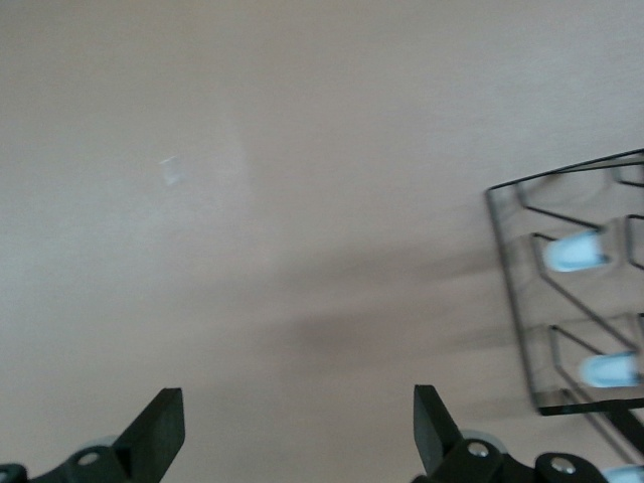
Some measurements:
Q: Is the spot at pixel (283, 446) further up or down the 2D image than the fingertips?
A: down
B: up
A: A
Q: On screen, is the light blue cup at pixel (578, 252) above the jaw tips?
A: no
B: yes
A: B
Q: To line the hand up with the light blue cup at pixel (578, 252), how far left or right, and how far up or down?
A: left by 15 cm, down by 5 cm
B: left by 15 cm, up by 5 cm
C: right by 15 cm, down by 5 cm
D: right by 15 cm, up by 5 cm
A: D
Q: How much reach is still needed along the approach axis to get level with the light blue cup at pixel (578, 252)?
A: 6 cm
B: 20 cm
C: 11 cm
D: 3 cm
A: A
